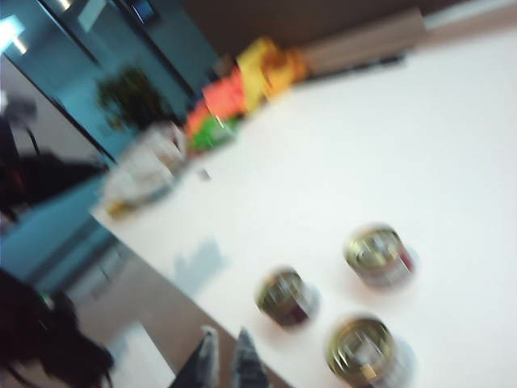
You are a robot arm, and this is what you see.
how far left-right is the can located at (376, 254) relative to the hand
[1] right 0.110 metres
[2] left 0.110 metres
[1]
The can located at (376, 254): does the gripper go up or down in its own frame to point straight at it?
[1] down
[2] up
[1]
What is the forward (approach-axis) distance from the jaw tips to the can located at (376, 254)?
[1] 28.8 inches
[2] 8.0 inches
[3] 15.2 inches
[2]
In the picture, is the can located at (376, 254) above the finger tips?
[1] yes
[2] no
[1]
